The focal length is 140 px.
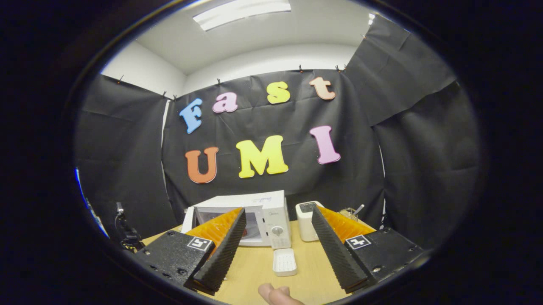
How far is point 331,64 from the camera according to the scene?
105.6 cm

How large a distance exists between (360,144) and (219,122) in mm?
1140

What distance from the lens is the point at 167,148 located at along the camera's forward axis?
0.92 metres

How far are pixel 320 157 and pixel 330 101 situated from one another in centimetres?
54.7

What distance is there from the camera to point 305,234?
48.8 cm

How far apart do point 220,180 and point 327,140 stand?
2.816ft

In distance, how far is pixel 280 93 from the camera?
41.22 inches

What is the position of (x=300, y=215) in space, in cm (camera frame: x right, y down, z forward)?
(11.9, 29.6, 53.2)

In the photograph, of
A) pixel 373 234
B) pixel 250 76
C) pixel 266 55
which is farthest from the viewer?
pixel 266 55

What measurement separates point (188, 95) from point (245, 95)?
1.983 ft

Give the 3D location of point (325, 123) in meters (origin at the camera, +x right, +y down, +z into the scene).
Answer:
(0.396, -0.274, 0.951)

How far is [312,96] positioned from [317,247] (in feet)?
3.80

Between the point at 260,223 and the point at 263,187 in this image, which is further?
the point at 263,187

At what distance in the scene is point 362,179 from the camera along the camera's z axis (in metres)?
0.84

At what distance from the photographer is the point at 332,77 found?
1.00 meters

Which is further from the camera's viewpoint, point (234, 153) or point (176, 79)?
point (176, 79)

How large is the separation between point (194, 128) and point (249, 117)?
19.32 inches

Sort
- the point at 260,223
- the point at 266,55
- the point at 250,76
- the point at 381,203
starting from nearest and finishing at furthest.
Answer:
the point at 260,223 < the point at 381,203 < the point at 250,76 < the point at 266,55

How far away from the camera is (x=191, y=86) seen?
1413 millimetres

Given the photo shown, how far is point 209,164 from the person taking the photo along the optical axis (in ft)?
3.17

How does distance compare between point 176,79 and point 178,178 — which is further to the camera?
point 176,79

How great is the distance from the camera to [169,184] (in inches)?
35.23

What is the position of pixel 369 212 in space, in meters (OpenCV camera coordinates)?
(0.772, 0.519, 0.796)
